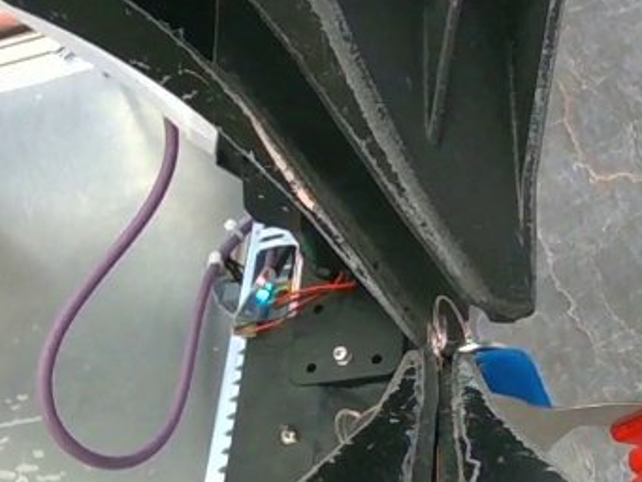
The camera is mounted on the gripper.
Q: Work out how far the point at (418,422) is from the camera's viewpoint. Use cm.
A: 10.5 centimetres
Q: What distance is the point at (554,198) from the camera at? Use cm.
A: 48.0 centimetres
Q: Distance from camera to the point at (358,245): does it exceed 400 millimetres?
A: nope
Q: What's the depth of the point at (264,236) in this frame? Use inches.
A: 22.0 inches
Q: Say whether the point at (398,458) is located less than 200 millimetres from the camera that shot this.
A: yep
